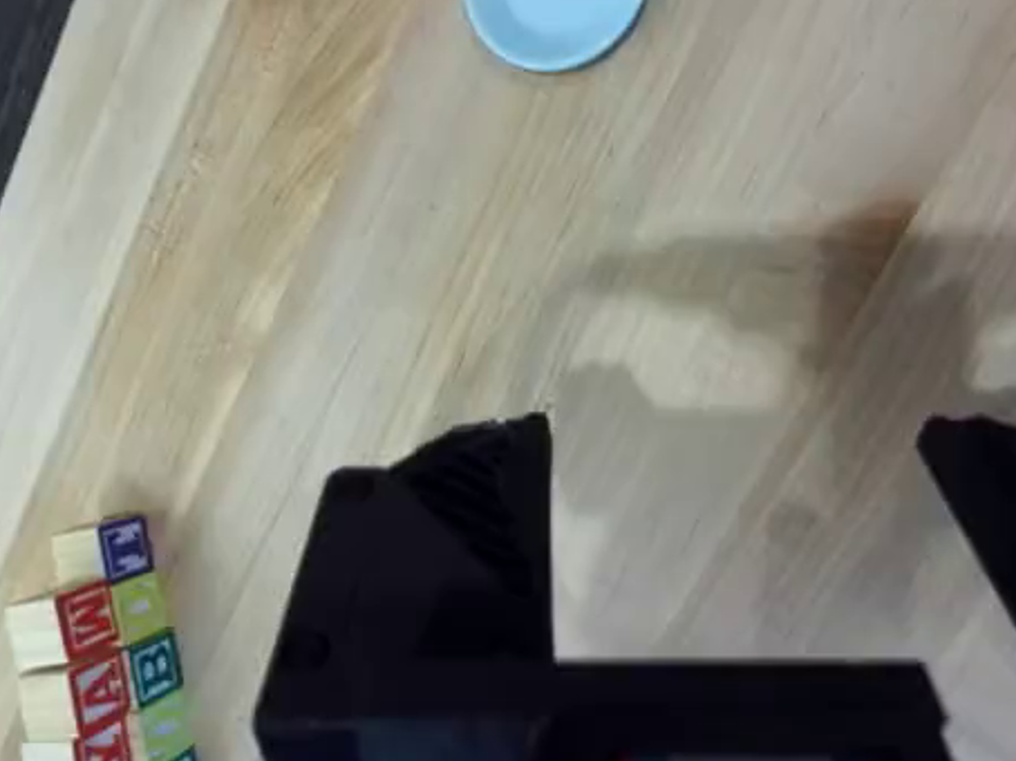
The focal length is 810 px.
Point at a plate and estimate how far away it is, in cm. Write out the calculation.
Position in the image: (558, 5)
Endpoints: (468, 19), (636, 19)
Size in the image = 636 - 468 = 168 px
True size: about 7.1 cm
Depth = focal length * true size / size in the image = 810 * 7.1 / 168 = 34.2 cm
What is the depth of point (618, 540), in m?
0.345
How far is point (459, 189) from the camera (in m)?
0.358
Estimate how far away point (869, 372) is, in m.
0.312
